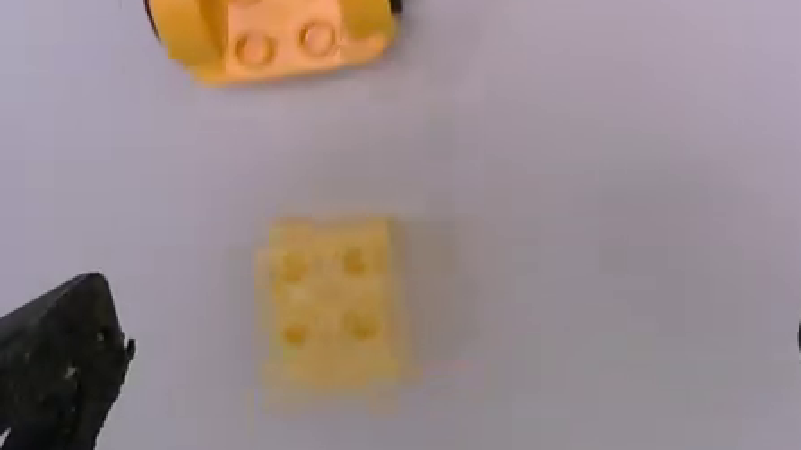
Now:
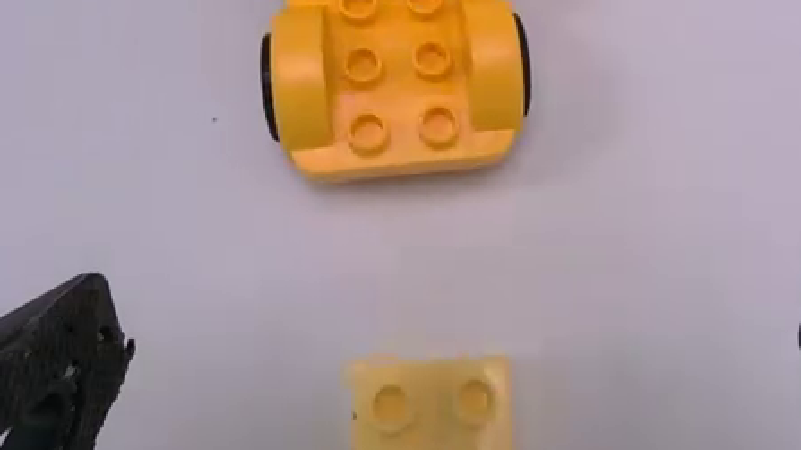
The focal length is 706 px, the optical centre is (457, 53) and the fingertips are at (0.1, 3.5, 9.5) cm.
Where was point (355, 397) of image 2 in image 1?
[263, 269]
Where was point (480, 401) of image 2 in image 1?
[360, 265]
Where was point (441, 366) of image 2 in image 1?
[329, 241]
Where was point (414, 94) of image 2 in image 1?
[291, 8]
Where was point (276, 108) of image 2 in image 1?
[162, 34]
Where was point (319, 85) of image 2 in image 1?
[196, 15]
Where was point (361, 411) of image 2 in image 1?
[269, 282]
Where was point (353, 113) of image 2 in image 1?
[236, 31]
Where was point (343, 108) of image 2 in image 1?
[226, 26]
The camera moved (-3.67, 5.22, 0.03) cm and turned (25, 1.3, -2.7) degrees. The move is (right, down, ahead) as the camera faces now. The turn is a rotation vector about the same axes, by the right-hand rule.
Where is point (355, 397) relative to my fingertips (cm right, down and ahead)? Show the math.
Same point in image 1: (263, 269)
Lens distortion: small
Without the rotation = (263, 269) rotated by (-25, -1.3, 2.7) degrees = (166, 678)
Disparity in y = 678 - 397 = 281 px
Pixels from centre = 678 - 53 = 625 px
Depth = (focal length * move down - pixels from centre * move ahead) / disparity = (706 * 5.22 - 625 * 0.03) / 281 = (3685.32 - 18.75) / 281 = 3666.57 / 281 = 13.0 cm
Right of the camera = (x - centre x) * depth / focal length = (355 - 457) * 13.0 / 706 = -1.9 cm
Down from the camera = (y - centre y) * depth / focal length = (397 - 53) * 13.0 / 706 = 6.3 cm
From the fingertips = (right, down, depth) - fingertips = (-1.9, 6.3, 13.0) - (0.1, 3.5, 9.5) = (-2.0, 2.8, 3.5) cm
Between the fingers? no
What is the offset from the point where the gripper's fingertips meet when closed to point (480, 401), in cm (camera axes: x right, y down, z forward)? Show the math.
Same point in image 1: (360, 265)
Lens distortion: small
Without the rotation = (360, 265) rotated by (-25, -1.3, 2.7) degrees = (292, 677)
Disparity in y = 677 - 401 = 276 px
Pixels from centre = 677 - 53 = 624 px
Depth = (focal length * move down - pixels from centre * move ahead) / disparity = (706 * 5.22 - 624 * 0.03) / 276 = (3685.32 - 18.72) / 276 = 3666.6 / 276 = 13.3 cm
Right of the camera = (x - centre x) * depth / focal length = (480 - 457) * 13.3 / 706 = 0.4 cm
Down from the camera = (y - centre y) * depth / focal length = (401 - 53) * 13.3 / 706 = 6.6 cm
From the fingertips = (right, down, depth) - fingertips = (0.4, 6.6, 13.3) - (0.1, 3.5, 9.5) = (0.3, 3.1, 3.8) cm
Between the fingers? no
